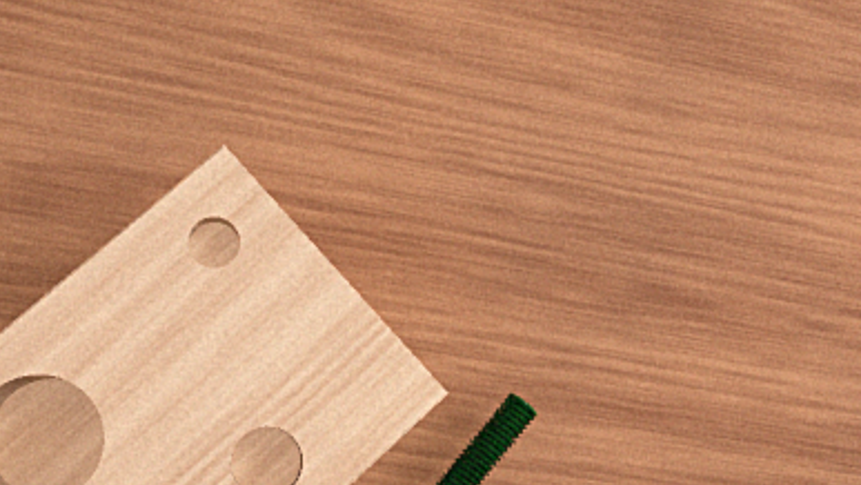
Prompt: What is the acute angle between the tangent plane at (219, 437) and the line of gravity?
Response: 90°

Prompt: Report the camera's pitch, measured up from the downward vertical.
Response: 14°

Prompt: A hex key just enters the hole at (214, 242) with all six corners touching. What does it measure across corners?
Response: 9 millimetres

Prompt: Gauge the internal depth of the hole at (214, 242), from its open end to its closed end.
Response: 5 millimetres

